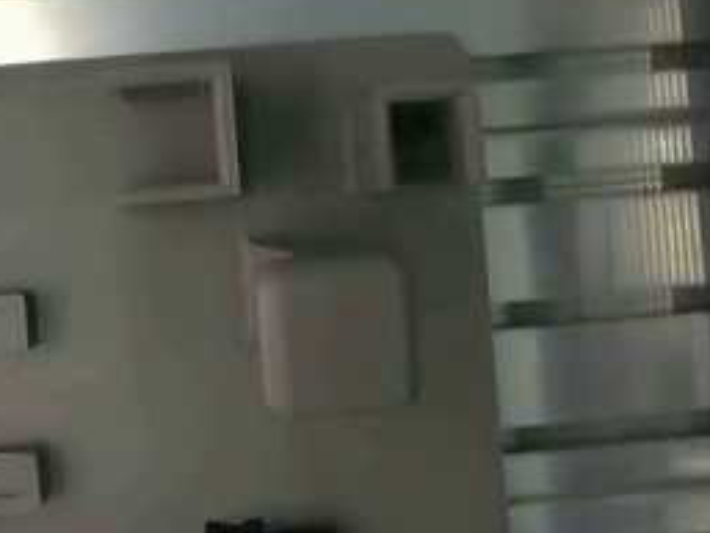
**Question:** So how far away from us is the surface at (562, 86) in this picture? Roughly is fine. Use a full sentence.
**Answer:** Along the camera's viewing axis, the surface at (562, 86) is 362 mm out.

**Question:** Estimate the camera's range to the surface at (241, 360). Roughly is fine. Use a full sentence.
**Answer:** The depth at the surface at (241, 360) is 343 mm.

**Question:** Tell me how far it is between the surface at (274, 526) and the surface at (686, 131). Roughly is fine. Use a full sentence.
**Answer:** The straight-line distance between the surface at (274, 526) and the surface at (686, 131) is 182 mm.

